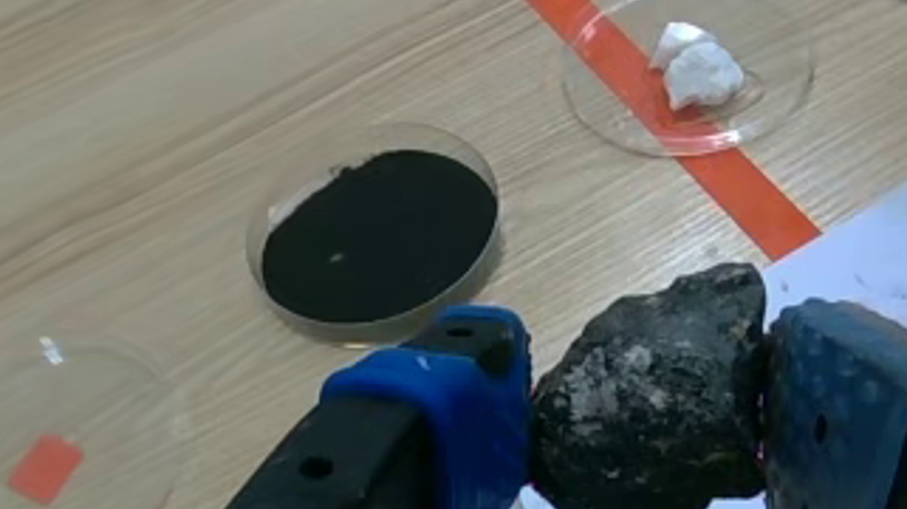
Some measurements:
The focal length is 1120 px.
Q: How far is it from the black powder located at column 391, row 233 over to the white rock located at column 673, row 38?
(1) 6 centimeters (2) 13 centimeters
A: 2
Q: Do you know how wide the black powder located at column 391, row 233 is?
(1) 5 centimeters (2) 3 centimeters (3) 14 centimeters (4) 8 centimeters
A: 4
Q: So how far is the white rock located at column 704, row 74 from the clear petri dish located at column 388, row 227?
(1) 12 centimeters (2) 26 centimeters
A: 1
